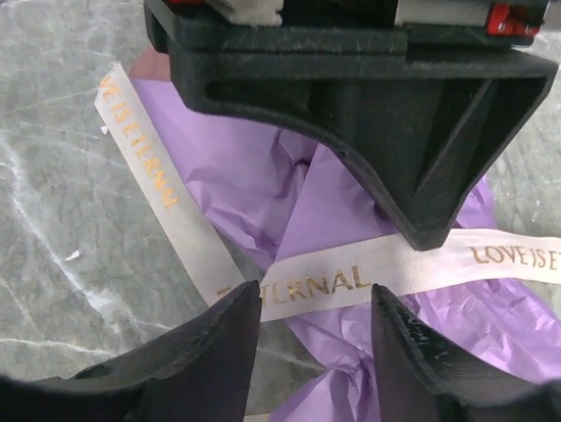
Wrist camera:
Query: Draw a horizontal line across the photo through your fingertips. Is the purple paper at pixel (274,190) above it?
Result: yes
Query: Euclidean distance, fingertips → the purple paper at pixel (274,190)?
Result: 8.4 centimetres
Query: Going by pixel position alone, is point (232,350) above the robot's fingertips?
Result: no
